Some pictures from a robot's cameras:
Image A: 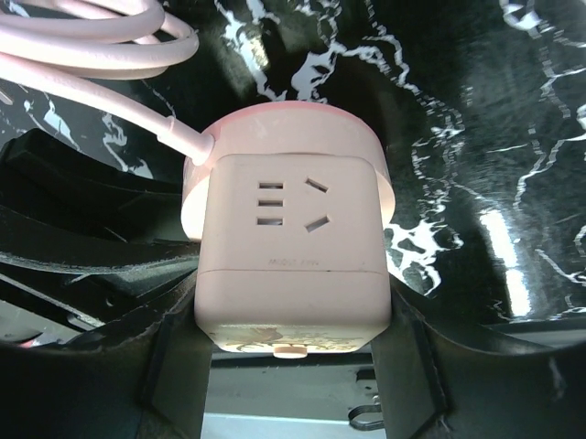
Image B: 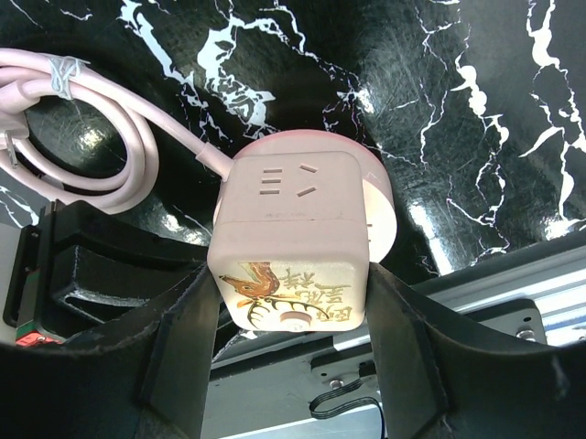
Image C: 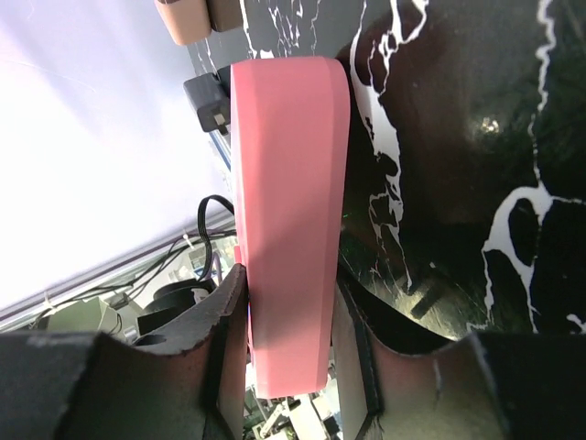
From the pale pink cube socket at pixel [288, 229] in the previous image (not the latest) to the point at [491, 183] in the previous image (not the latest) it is 155 mm.
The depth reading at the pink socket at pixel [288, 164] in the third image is 97 mm.
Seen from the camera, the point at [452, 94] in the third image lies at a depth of 69 mm.
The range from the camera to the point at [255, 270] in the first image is 101 mm.
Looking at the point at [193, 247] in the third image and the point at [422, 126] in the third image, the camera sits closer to the point at [422, 126] in the third image.
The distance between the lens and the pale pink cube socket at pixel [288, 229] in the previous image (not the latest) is 122 mm.
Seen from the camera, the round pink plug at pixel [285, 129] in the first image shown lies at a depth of 135 mm.
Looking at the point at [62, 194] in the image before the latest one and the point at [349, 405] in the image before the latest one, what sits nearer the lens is the point at [62, 194] in the image before the latest one.
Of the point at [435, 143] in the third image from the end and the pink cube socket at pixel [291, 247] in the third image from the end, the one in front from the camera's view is the pink cube socket at pixel [291, 247] in the third image from the end.
